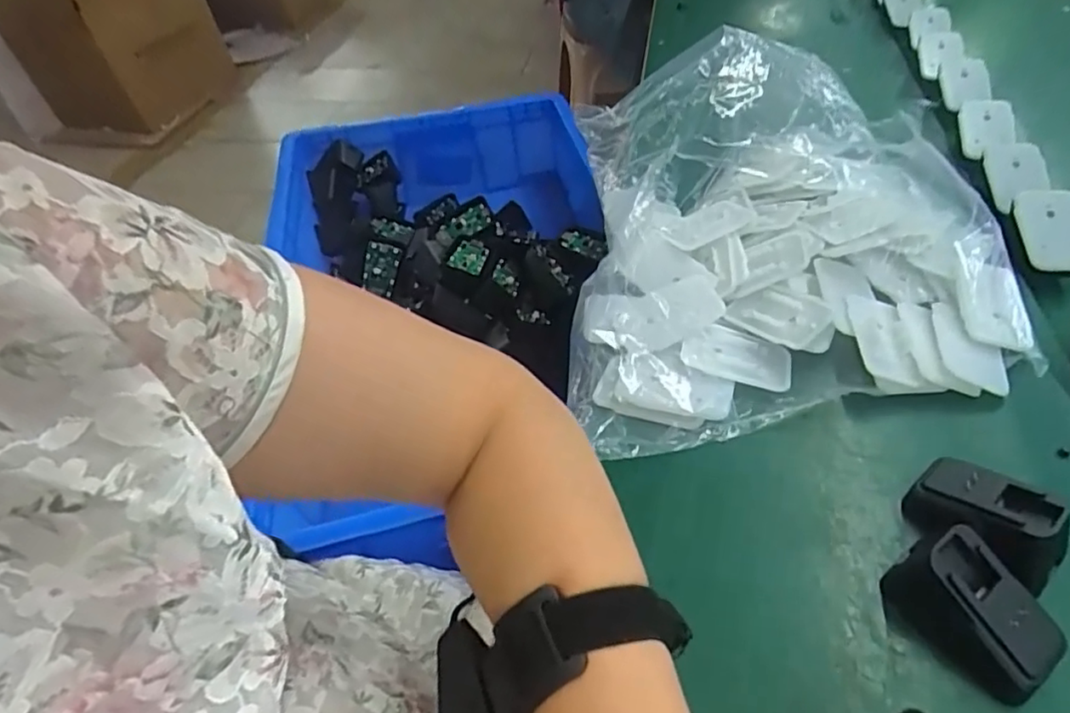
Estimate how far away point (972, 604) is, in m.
0.251
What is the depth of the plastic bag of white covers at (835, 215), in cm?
43.0
